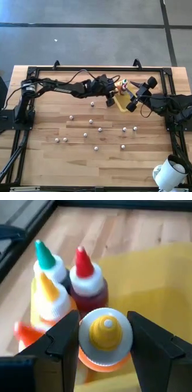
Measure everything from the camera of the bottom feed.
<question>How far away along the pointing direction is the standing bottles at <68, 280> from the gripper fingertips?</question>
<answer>2.8 inches</answer>
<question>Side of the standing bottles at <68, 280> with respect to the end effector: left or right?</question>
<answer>left</answer>
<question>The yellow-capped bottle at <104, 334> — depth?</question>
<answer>3.4 inches</answer>
